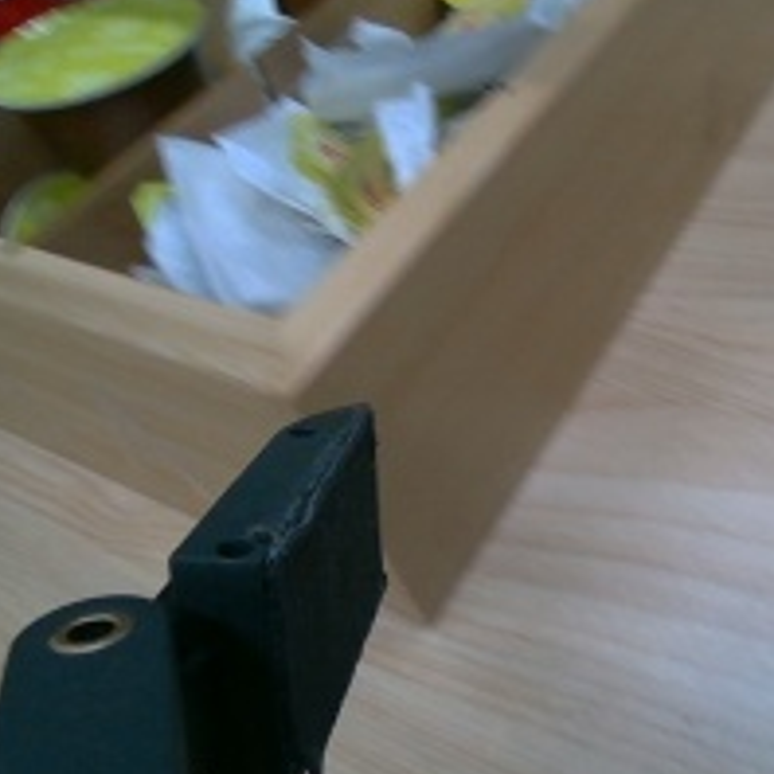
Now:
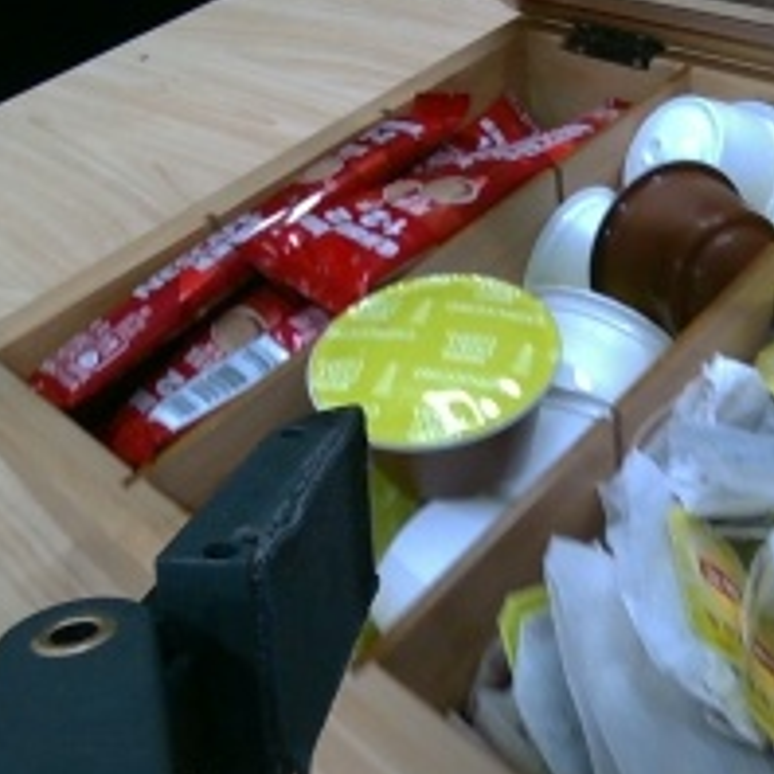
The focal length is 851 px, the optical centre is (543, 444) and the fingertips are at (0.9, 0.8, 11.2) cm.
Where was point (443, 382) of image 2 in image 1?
[97, 58]
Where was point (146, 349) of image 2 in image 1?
out of view
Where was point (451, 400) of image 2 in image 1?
[102, 67]
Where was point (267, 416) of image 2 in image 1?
out of view
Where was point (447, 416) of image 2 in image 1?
[98, 77]
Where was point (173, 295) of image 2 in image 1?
out of view
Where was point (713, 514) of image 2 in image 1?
[338, 120]
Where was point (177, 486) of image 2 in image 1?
out of view
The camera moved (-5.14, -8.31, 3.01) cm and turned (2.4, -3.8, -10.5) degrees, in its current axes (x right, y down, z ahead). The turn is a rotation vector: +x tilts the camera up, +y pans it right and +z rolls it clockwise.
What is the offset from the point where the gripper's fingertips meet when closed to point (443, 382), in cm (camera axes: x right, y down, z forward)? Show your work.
In image 1: (97, 58)
Lens distortion: small
Corrected for the turn = (97, 58) rotated by (-2.4, 3.8, 10.5) degrees = (244, 45)
Disparity in y = 45 - 382 = -337 px
Pixels from centre = 45 - 444 = -399 px
Depth = (focal length * move down - pixels from centre * move ahead) / disparity = (851 * (-8.31) - (-399) * 3.01) / (-337) = (-7071.81 - (-1200.99)) / (-337) = -5870.82 / (-337) = 17.4 cm
Right of the camera = (x - centre x) * depth / focal length = (443 - 543) * 17.4 / 851 = -2.0 cm
Down from the camera = (y - centre y) * depth / focal length = (382 - 444) * 17.4 / 851 = -1.3 cm
Offset = (right, down, depth) - fingertips = (-2.0, -1.3, 17.4) - (0.9, 0.8, 11.2) = (-2.9, -2.1, 6.2) cm
Would closing now pinch that exact spot? no
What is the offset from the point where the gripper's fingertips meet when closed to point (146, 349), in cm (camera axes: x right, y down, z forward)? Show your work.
In image 1: out of view, so can't triangulate
Depth: about 21.1 cm
Right of the camera = (x - centre x) * depth / focal length = (146 - 543) * 21.1 / 851 = -9.8 cm
Down from the camera = (y - centre y) * depth / focal length = (349 - 444) * 21.1 / 851 = -2.4 cm
Offset = (right, down, depth) - fingertips = (-9.8, -2.4, 21.1) - (0.9, 0.8, 11.2) = (-10.7, -3.2, 9.9) cm
Would closing now pinch that exact spot? no
